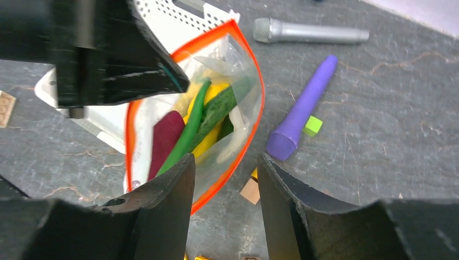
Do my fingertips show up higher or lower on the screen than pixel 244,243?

higher

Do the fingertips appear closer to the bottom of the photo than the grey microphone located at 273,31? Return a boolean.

true

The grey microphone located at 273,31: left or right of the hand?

right

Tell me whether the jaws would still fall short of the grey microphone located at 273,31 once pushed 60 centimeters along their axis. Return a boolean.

false

